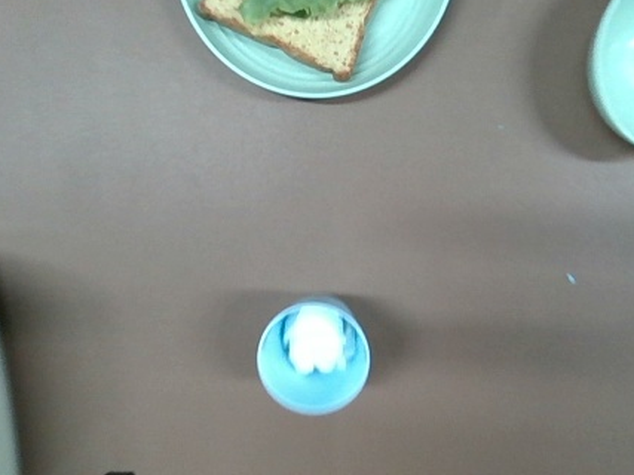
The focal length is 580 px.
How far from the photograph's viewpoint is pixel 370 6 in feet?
1.372

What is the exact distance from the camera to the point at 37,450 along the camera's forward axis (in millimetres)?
495

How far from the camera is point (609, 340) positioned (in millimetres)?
454

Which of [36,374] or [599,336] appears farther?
[36,374]

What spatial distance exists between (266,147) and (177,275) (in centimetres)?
12.5

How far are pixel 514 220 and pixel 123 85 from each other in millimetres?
318

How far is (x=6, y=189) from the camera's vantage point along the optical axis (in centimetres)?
47.0

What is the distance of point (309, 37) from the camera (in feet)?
1.381

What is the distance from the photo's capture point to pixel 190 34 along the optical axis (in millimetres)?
448

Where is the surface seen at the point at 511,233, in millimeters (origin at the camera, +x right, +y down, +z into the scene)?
(154, -3, 450)

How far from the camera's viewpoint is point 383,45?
0.430m

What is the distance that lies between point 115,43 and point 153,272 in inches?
6.89

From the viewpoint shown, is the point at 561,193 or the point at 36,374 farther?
the point at 36,374

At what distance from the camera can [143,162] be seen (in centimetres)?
46.1

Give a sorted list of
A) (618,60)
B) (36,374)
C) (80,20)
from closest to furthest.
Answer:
(618,60)
(80,20)
(36,374)

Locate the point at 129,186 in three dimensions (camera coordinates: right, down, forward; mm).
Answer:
(-146, -39, 464)

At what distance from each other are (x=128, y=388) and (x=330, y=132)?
270mm

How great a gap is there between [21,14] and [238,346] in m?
0.300

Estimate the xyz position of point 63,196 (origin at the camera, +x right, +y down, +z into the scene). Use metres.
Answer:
(-0.200, -0.031, 0.467)

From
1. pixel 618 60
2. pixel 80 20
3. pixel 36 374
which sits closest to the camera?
pixel 618 60

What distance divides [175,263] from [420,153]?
0.213 meters

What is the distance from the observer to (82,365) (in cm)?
48.4

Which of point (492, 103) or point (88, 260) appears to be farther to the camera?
point (88, 260)
